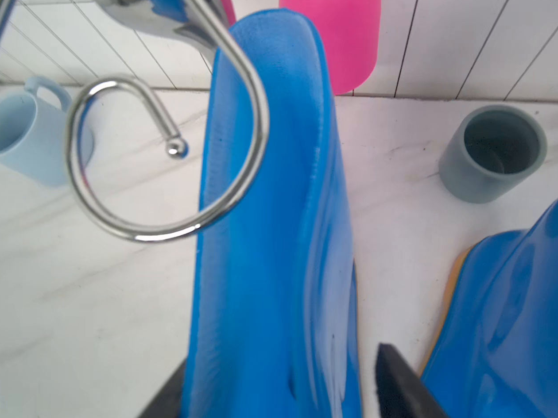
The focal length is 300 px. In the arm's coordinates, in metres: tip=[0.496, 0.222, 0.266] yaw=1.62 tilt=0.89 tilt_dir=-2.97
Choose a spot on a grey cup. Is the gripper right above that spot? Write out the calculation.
Grey cup: pixel (472, 174)
Where the gripper would land: (332, 341)
Offset right in the picture ≈ 0.147 m
Offset up in the picture ≈ 0.142 m
Picture right, in the arm's axes = (cos(yaw), sin(yaw)) = (cos(1.62), sin(1.62)) = (-0.049, 0.999)
Picture up, in the arm's axes = (-sin(yaw), cos(yaw)) = (-0.999, -0.049)
Move = offset right × picture right + offset up × picture up = 0.147 × (-0.049, 0.999) + 0.142 × (-0.999, -0.049) = (-0.149, 0.140) m
New position = tip + move = (0.496, 0.222) + (-0.149, 0.140) = (0.347, 0.362) m
Length of the move = √((-0.149)² + 0.140²) = 0.204 m
Lined up (within 0.02 m)? 0.204 ≥ 0.02, so no
